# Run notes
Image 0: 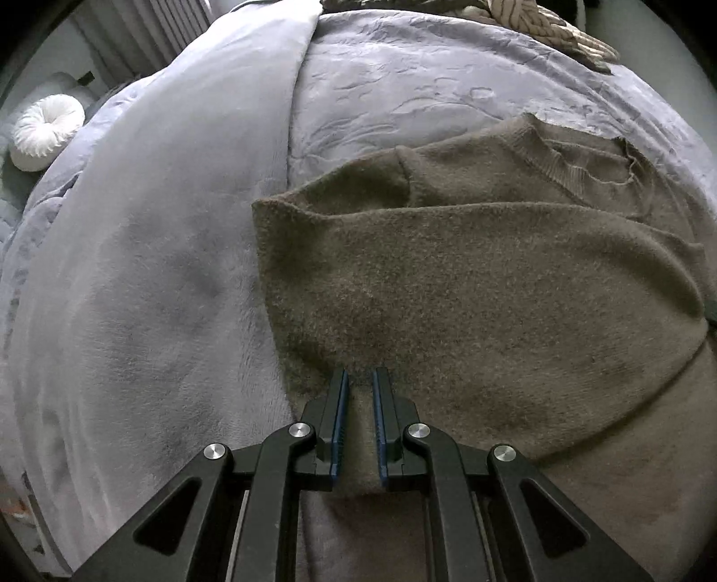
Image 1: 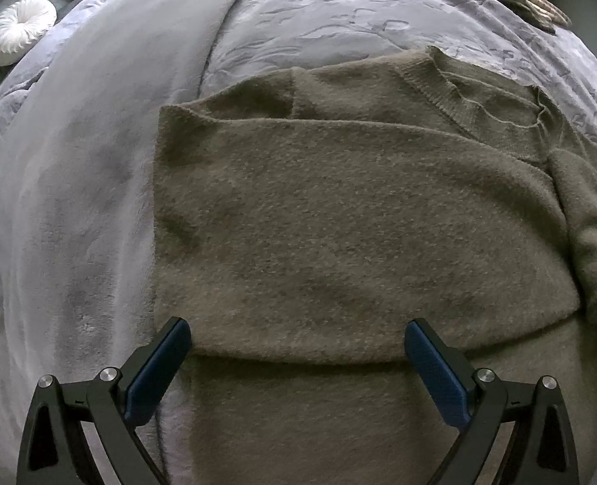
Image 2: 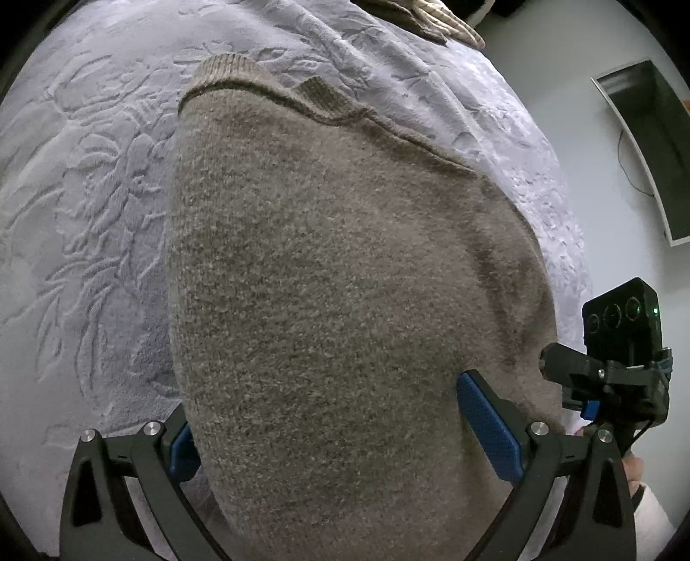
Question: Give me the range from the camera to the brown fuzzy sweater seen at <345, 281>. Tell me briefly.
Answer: Roughly 8.4 centimeters from the viewpoint.

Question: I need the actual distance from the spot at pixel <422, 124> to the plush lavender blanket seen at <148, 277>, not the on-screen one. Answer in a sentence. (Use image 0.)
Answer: It comes to 21.0 centimeters.

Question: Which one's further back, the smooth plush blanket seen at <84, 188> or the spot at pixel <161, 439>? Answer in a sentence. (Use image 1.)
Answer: The smooth plush blanket seen at <84, 188> is further away.

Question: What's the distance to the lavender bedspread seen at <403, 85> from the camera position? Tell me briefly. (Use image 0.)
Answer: 18.7 centimeters from the camera.

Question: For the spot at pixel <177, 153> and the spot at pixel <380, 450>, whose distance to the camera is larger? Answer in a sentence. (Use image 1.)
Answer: The spot at pixel <177, 153>, it's more distant.

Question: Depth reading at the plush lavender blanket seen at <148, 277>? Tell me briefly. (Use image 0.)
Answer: 13.0 centimeters from the camera.

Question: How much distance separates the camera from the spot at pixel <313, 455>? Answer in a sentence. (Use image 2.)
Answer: Its depth is about 6.5 centimeters.

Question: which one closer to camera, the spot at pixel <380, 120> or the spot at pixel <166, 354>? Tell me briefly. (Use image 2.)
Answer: The spot at pixel <166, 354>, I think.

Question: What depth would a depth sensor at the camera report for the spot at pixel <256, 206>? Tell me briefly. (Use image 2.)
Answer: 7.2 centimeters or so.

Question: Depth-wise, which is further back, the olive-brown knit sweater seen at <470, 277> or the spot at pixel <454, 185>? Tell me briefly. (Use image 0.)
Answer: Probably the spot at pixel <454, 185>.

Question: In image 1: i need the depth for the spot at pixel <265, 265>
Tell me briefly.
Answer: Roughly 11.4 centimeters.

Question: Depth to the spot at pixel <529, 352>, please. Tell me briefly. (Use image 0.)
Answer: Approximately 10.6 centimeters.

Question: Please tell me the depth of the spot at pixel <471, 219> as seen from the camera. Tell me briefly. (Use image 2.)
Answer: Looks like 12.8 centimeters.

